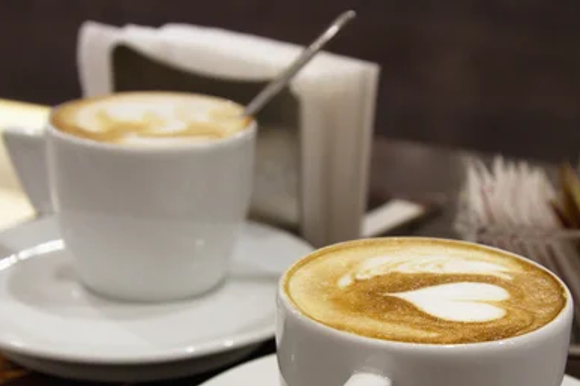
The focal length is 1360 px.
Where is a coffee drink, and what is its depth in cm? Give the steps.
Pixel: (424, 292)
Edge pixels: (283, 283), (565, 298)
Size in pixels = sqrt((565 - 283)^2 + (298 - 283)^2) = 282 px
True size: about 8.6 cm
Depth = focal length * true size / size in pixels = 1360 * 8.6 / 282 = 41.5 cm
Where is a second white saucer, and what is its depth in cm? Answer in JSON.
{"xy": [92, 326], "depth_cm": 53.0}
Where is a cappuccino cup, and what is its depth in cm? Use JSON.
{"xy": [418, 382], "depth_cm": 37.9}
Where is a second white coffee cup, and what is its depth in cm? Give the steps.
Pixel: (141, 206)
Edge pixels: (18, 176), (241, 227)
Size in pixels = sqrt((241 - 18)^2 + (227 - 176)^2) = 229 px
True size: about 9.0 cm
Depth = focal length * true size / size in pixels = 1360 * 9.0 / 229 = 53.4 cm
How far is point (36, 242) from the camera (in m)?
0.606
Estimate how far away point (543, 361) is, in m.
0.390
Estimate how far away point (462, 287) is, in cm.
41.8
